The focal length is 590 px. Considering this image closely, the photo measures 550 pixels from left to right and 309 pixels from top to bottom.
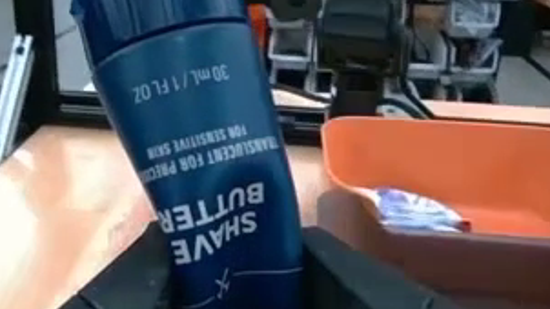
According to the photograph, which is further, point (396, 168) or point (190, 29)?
point (396, 168)

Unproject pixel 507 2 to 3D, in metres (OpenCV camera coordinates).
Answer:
(0.772, -0.517, 2.139)

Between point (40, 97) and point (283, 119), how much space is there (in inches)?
10.96

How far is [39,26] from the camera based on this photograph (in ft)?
2.016

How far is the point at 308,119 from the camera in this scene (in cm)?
68.8

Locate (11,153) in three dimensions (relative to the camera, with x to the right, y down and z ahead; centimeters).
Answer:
(-27.9, -0.1, 58.8)

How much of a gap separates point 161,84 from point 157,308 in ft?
0.112

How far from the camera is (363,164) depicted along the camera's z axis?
52.8 cm

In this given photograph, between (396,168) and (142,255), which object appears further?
(396,168)

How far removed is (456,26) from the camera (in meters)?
2.147

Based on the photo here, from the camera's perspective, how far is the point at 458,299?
1.391 feet

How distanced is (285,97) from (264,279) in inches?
26.19

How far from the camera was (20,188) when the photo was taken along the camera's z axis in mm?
525

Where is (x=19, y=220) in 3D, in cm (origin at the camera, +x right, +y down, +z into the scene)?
(-21.7, 5.7, 47.3)

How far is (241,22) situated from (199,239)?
35 mm

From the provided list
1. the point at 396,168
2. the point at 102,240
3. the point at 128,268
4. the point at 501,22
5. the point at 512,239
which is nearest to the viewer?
the point at 128,268

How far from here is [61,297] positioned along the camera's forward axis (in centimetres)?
39.0

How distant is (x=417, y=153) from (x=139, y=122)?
0.460 metres

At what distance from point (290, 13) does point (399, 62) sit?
0.372 m

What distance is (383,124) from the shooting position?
52.0 centimetres

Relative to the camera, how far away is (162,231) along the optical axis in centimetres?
9.1

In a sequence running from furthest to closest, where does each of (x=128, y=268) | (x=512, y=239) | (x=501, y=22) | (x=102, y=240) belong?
1. (x=501, y=22)
2. (x=102, y=240)
3. (x=512, y=239)
4. (x=128, y=268)

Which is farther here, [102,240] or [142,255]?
[102,240]
